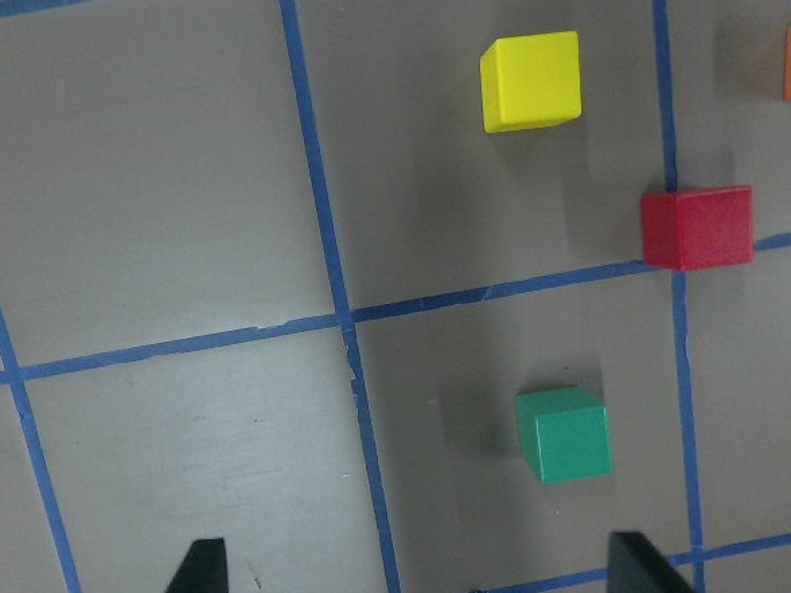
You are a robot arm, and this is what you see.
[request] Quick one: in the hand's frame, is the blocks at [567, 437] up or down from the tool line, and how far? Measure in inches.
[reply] 1.8 in down.
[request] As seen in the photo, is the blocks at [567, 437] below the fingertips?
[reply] No.
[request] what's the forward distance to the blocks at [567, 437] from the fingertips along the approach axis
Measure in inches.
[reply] 10.0 in.
